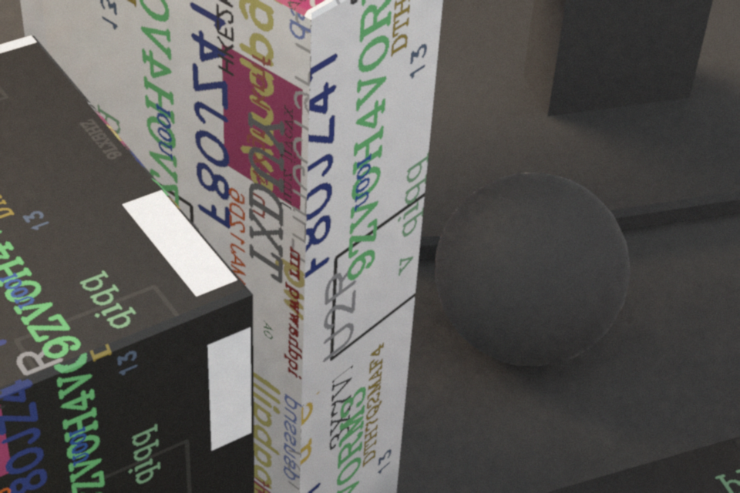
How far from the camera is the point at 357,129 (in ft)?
0.971

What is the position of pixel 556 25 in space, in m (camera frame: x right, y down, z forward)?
(0.063, -0.075, 0.498)

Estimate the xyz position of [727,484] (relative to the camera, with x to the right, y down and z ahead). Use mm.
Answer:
(93, 62, 385)

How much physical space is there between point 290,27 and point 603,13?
9.69 inches

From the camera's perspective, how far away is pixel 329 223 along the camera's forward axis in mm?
305

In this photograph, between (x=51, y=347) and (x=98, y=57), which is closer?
(x=51, y=347)

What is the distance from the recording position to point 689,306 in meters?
0.465

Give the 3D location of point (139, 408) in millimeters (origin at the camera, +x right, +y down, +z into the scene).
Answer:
(-30, 21, 194)

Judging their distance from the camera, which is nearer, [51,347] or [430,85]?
[51,347]

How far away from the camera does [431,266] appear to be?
0.473 m

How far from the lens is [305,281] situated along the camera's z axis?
30.9cm

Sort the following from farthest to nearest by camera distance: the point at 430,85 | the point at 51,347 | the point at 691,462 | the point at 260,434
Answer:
the point at 691,462 → the point at 260,434 → the point at 430,85 → the point at 51,347

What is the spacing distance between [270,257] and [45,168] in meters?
0.109

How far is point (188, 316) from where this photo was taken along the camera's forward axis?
0.189m

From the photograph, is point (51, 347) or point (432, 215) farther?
point (432, 215)

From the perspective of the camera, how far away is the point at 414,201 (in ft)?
1.081

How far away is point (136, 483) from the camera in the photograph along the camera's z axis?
0.664 feet

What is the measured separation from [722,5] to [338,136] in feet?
1.083

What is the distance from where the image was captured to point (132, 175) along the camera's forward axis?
20.9 cm

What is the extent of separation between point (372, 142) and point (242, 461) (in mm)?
105

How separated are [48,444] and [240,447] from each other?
0.033 meters

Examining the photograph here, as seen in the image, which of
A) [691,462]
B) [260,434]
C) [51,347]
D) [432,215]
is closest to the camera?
[51,347]

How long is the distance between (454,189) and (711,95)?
113mm
